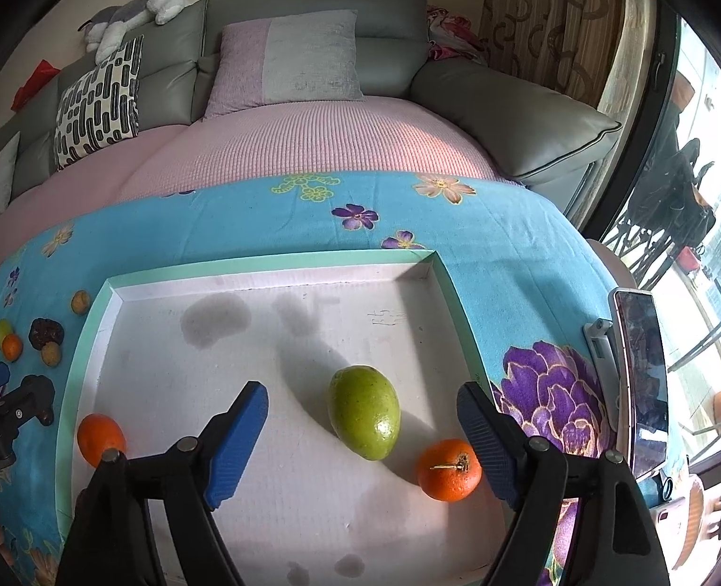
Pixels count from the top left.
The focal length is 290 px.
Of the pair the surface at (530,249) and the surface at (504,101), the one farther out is the surface at (504,101).
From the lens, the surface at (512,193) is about 36 centimeters away.
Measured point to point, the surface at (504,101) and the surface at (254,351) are 60 centimeters apart.
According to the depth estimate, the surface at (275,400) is 16 centimeters from the camera.
